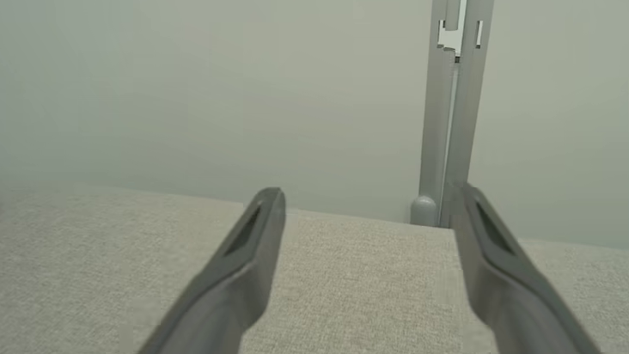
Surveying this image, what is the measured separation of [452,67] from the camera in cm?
55.5

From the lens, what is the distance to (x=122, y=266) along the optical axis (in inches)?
12.26

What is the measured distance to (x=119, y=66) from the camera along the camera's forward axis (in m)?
0.710

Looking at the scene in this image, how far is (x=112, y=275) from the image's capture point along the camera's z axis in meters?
0.302

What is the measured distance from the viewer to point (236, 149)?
27.97 inches

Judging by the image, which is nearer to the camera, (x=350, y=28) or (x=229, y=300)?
(x=229, y=300)

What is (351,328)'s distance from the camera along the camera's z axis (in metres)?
0.247

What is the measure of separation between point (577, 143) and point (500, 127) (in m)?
0.104

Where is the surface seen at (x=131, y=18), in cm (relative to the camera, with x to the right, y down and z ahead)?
(-27.9, -24.4, 66.6)

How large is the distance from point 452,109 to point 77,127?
2.141ft

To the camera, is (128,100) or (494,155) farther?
(128,100)

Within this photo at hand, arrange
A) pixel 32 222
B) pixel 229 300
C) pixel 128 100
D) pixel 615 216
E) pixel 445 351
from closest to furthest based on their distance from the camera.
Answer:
pixel 229 300, pixel 445 351, pixel 32 222, pixel 615 216, pixel 128 100

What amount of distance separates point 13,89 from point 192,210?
2.031ft

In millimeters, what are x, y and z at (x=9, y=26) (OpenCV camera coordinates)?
(-517, -256, 742)

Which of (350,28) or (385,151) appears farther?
(385,151)

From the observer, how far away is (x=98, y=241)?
0.344 meters

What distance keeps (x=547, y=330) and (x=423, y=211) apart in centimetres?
59.9

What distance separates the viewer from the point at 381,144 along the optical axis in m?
0.631

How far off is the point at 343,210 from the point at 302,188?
7.7cm

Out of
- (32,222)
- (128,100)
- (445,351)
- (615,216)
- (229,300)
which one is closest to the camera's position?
(229,300)

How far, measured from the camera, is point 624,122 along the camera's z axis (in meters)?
0.517

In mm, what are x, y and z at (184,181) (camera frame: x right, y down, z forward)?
(-227, 8, 770)

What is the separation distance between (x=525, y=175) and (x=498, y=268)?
0.577 meters
